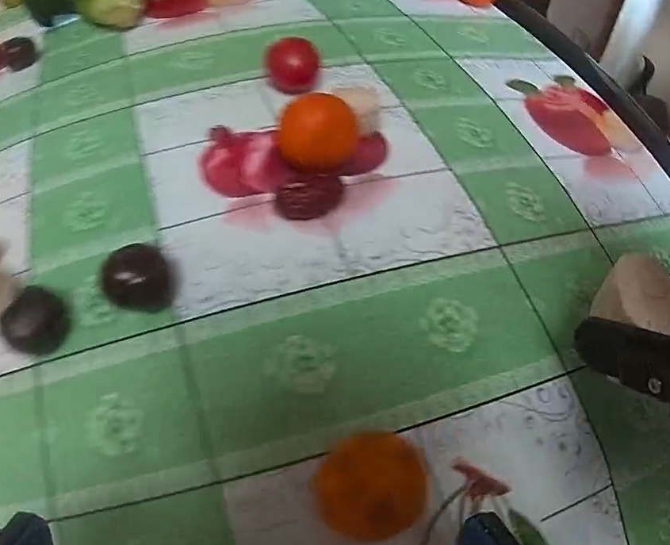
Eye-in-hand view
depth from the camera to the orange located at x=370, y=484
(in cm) 11.7
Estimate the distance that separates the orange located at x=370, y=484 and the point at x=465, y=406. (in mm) 57
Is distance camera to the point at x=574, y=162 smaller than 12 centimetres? No.
